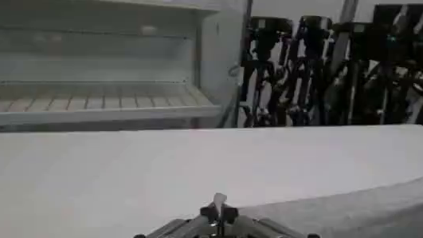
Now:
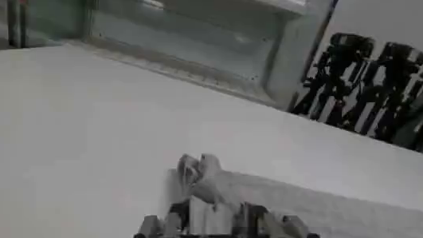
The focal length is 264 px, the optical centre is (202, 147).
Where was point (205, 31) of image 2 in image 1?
[119, 44]
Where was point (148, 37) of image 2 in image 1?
[55, 68]
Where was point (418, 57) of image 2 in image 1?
[328, 24]
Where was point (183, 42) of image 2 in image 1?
[98, 63]
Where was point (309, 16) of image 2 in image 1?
[226, 10]
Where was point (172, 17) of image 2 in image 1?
[75, 38]
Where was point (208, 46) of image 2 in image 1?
[126, 60]
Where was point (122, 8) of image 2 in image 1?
[9, 42]
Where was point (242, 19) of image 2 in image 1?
[154, 22]
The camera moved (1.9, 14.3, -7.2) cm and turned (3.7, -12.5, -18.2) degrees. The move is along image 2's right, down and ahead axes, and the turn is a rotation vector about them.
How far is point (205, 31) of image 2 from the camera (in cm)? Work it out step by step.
Same point in image 1: (119, 44)
Lens distortion: small
Without the rotation = (119, 44) rotated by (-3.7, 12.5, 18.2) degrees = (211, 55)
Disparity in y = 55 - 31 = 24 px
Pixels from centre = 55 - 147 = -92 px
Depth = (focal length × move down - pixels from centre × move ahead) / disparity = (264 × 14.3 - (-92) × (-7.2)) / 24 = (3775.2 - 662.4) / 24 = 3112.8 / 24 = 129.7 cm
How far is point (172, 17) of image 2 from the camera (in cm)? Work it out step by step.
Same point in image 1: (75, 38)
Lens distortion: small
Without the rotation = (75, 38) rotated by (-3.7, 12.5, 18.2) degrees = (175, 41)
Disparity in y = 41 - 17 = 24 px
Pixels from centre = 41 - 147 = -106 px
Depth = (focal length × move down - pixels from centre × move ahead) / disparity = (264 × 14.3 - (-106) × (-7.2)) / 24 = (3775.2 - 763.2) / 24 = 3012 / 24 = 125.5 cm
